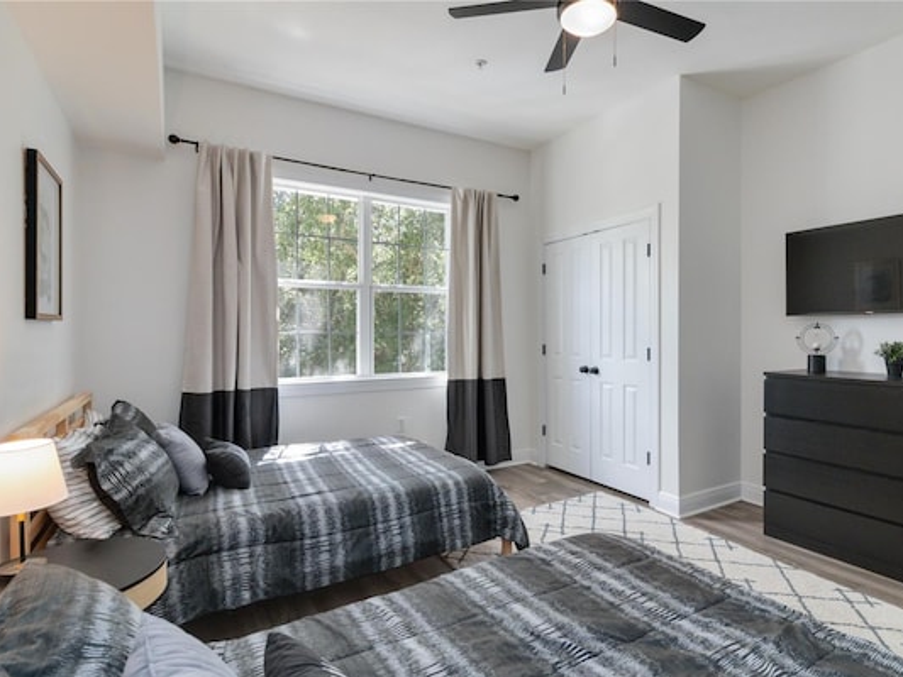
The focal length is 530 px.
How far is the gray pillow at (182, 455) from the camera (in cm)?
247.7
